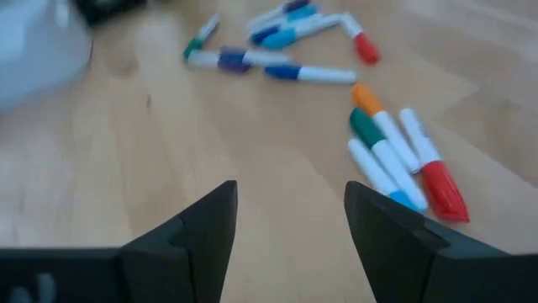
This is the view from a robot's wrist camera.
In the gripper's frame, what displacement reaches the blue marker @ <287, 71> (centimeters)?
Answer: 0.8 cm to the right, 3.5 cm up and 17.2 cm forward
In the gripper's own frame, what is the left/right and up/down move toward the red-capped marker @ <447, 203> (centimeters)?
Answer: 9.3 cm to the right and 2.7 cm down
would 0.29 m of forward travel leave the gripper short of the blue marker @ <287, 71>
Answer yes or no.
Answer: no
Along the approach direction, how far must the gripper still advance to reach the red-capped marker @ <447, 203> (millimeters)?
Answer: roughly 39 mm
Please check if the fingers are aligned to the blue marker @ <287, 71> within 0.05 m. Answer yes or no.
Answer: yes
